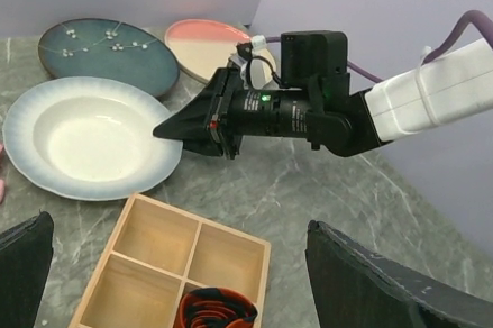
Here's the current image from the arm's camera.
Q1. Measure the sideways offset of the white plate located at (91, 138) from the jaws.
a) right: 13 centimetres
b) left: 13 centimetres
A1. b) left: 13 centimetres

Q2. Would the hand remain short of the white plate located at (91, 138) following a 16 centimetres forward move along its axis?
a) Yes
b) No
A2. a) Yes

